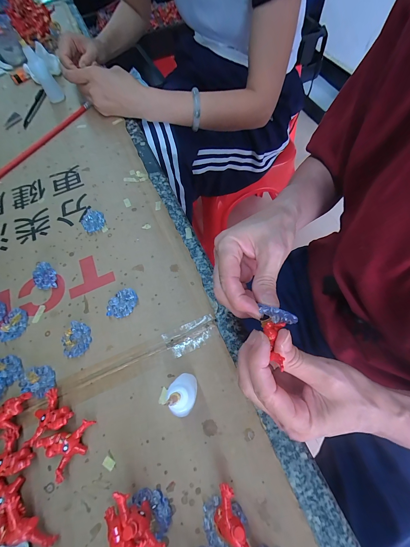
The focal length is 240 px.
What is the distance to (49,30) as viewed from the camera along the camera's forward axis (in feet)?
1.761

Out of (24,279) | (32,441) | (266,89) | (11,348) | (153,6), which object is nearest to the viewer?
(32,441)

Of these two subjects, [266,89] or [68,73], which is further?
[266,89]

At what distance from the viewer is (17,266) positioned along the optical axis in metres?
0.320

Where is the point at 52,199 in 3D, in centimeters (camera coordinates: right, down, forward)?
(-23.1, -11.3, 36.4)

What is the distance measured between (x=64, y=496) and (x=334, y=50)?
203.0 cm

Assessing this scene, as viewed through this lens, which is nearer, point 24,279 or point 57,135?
point 24,279

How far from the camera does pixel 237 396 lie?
237 millimetres

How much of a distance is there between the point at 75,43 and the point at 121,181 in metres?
0.293

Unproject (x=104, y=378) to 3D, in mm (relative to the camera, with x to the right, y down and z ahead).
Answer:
(-106, 110, 251)

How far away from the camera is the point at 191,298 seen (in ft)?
0.924

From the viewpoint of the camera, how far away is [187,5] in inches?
18.90

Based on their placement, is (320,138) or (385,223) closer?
(385,223)

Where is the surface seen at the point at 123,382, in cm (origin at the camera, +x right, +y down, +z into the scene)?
(-8.5, 11.3, 24.7)

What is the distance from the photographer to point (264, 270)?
206 mm

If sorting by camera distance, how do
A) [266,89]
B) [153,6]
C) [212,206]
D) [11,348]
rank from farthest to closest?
[153,6] > [212,206] > [266,89] > [11,348]

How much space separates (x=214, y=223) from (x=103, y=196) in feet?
1.676

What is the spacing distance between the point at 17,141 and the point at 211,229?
55.6 centimetres

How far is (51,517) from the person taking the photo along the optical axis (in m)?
0.208

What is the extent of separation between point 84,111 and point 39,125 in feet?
0.298

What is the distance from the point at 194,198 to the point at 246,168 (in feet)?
0.512

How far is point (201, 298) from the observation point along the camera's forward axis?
0.281 m

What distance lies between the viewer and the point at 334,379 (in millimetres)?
173
